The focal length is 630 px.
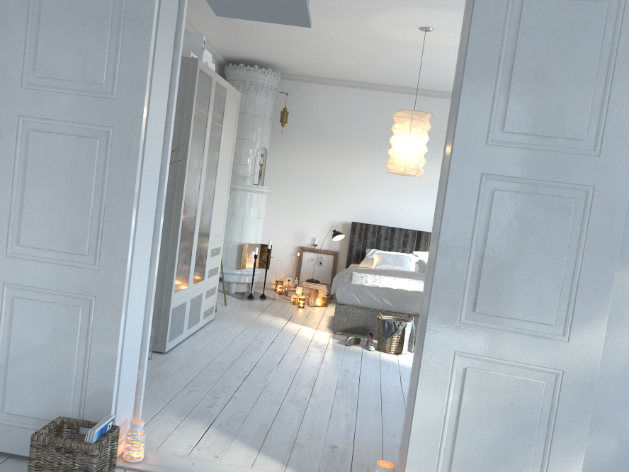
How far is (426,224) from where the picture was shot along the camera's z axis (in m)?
8.12

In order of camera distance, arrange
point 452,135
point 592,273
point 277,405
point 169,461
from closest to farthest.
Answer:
point 592,273, point 452,135, point 169,461, point 277,405

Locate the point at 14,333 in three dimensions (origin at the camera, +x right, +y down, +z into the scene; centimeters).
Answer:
(-130, 42, 271)

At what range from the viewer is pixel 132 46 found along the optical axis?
2596 millimetres

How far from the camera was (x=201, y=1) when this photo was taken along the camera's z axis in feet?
17.6

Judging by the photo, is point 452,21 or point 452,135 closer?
point 452,135

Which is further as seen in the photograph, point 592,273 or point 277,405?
point 277,405

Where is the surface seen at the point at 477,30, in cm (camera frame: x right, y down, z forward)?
(63, -80, 247)

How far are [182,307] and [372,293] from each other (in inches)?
75.9

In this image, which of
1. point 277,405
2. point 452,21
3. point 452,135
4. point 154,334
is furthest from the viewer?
point 452,21

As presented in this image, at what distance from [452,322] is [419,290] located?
352 cm

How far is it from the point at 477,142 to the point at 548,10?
0.55 metres

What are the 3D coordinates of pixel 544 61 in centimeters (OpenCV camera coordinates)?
(88, -67, 241)

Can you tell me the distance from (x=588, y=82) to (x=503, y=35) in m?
0.36

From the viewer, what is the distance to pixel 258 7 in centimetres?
139

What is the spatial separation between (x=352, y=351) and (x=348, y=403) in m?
1.43

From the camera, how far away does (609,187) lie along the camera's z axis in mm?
2363

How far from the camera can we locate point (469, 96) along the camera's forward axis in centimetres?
248

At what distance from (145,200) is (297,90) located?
5.70 meters

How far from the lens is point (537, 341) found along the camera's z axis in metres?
2.44

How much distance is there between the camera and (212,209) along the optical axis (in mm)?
5212

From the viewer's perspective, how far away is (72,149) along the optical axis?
8.67 ft

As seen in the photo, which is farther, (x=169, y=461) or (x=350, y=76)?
(x=350, y=76)
